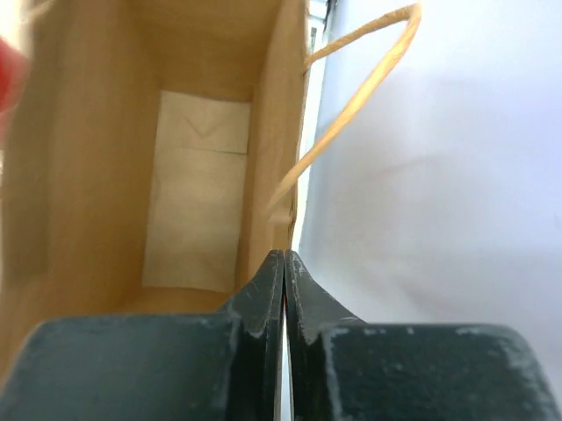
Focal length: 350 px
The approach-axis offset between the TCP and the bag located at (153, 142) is 25.5 cm.
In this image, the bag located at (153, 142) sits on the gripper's left.
